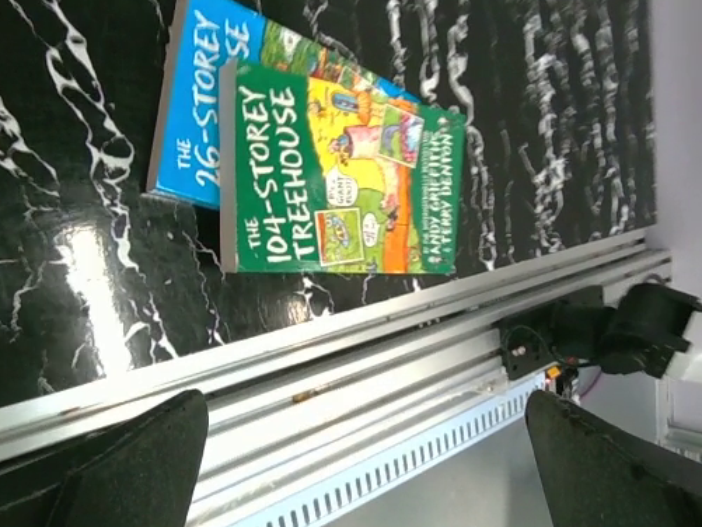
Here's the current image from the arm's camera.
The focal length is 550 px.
In which direction and by how much should the end effector translate sideways to align with the green book at x=341, y=177?
A. left by 0.026 m B. right by 0.026 m
=> A. left by 0.026 m
Still short of the green book at x=341, y=177 after the jaws advance 0.5 m straight ahead?
A. No B. Yes
=> A. No
Determine the axial distance between the fingertips and the blue book at x=216, y=30.
A. 0.573 m B. 0.069 m C. 0.139 m D. 0.282 m
=> D. 0.282 m
how far sideways is the blue book at x=216, y=30 from the tool tip
A. right by 0.103 m B. left by 0.103 m
=> B. left by 0.103 m
